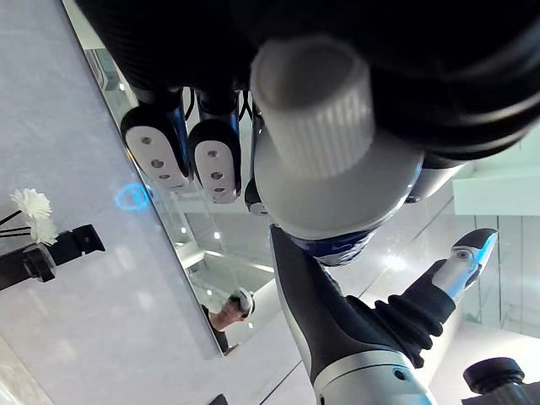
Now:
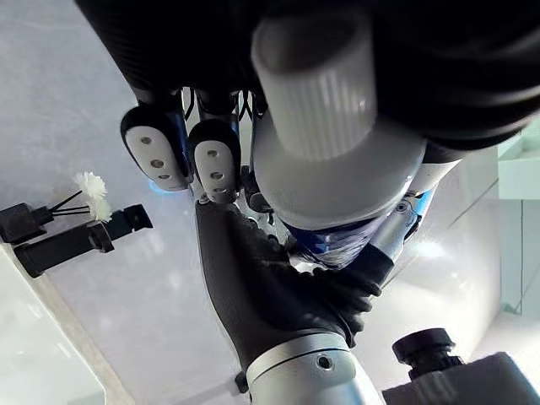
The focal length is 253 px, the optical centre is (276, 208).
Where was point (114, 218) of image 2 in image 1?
[60, 240]
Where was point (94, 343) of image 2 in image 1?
[37, 383]
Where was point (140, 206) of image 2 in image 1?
[90, 227]
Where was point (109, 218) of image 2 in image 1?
[54, 241]
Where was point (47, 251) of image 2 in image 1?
out of view
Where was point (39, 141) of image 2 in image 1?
out of view
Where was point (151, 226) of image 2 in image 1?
[103, 249]
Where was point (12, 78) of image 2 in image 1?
out of view
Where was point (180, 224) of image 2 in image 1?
[139, 245]
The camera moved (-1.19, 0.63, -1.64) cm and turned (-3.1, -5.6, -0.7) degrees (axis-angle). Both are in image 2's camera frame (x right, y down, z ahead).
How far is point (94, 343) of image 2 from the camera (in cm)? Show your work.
Same point in image 1: (37, 383)
Lens distortion: too large to triangulate
Depth by eye ≈ 42.7 cm
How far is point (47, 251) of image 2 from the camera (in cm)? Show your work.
Same point in image 1: out of view, so can't triangulate
Depth by eye ≈ 33.6 cm
